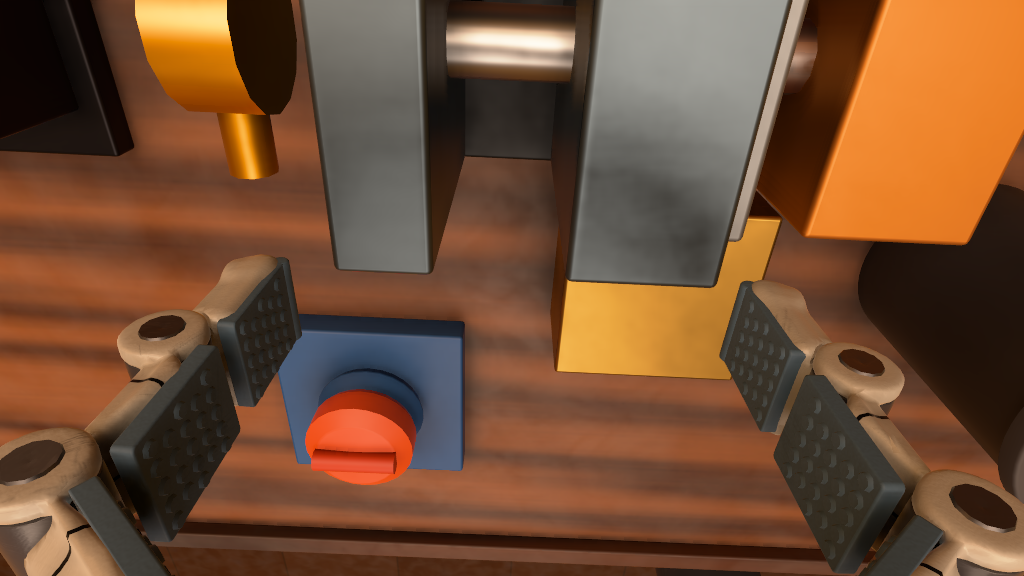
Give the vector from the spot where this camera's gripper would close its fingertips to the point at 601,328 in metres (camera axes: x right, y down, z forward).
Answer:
(0.042, 0.015, 0.131)

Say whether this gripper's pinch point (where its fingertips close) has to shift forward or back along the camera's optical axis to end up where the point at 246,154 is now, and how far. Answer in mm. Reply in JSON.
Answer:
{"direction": "forward", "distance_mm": 46}

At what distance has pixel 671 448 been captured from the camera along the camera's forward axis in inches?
15.27

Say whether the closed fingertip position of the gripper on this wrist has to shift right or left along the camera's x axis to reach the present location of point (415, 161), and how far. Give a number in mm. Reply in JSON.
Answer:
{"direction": "left", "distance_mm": 24}

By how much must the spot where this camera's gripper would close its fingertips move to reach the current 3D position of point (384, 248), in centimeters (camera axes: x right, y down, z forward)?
(-3.5, -1.5, 1.5)

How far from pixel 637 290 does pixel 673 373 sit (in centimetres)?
5.4

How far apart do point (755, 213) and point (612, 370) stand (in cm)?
9.9

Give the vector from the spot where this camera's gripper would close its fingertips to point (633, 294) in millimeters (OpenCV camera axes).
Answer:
(55, -2, 121)

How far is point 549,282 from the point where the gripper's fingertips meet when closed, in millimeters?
183

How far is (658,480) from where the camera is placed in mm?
404

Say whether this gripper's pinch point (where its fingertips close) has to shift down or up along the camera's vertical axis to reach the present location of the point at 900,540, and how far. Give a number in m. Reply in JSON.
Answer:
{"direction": "down", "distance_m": 0.029}

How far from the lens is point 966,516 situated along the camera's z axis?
7.8 cm

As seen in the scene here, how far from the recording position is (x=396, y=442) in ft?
1.02

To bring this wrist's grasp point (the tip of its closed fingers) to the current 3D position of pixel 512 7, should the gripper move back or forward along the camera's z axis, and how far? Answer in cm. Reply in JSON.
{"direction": "forward", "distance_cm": 2.6}

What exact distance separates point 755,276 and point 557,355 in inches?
3.86

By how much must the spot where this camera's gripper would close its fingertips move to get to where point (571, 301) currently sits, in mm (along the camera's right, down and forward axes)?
(27, 2, 123)

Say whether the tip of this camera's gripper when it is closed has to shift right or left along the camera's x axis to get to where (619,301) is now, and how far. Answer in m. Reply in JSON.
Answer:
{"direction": "right", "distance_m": 0.049}

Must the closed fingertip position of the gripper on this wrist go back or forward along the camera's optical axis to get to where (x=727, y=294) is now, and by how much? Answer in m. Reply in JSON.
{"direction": "forward", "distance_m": 0.120}

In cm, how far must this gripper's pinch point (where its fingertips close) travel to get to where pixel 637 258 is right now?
3.9

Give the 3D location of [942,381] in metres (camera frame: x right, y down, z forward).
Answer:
(0.191, 0.042, 0.253)
